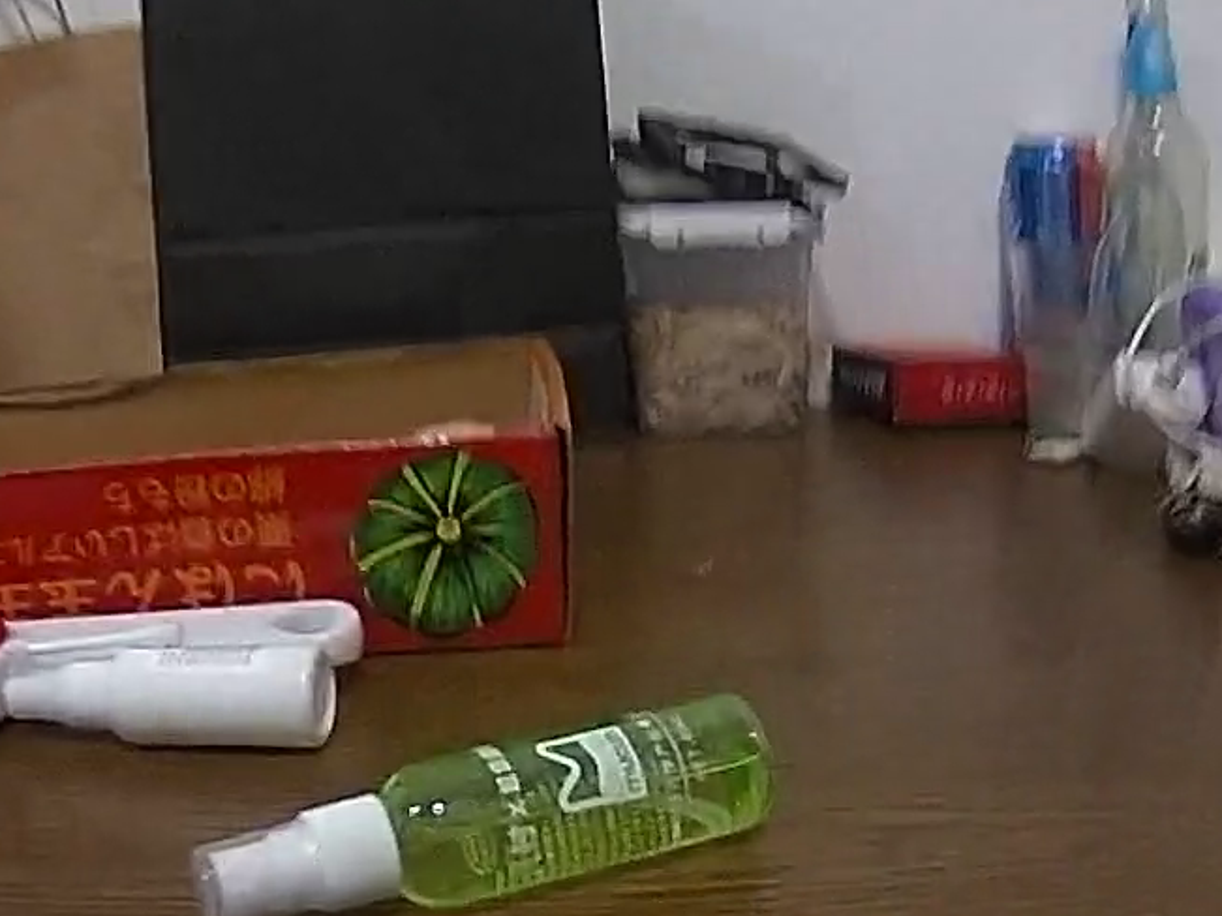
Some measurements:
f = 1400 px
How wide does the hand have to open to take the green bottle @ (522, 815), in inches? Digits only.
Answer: 1.3
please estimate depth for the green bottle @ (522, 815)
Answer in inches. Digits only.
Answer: 11.5
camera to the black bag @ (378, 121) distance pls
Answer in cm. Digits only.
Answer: 71.1
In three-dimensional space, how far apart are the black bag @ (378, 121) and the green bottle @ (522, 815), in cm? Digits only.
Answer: 52.9
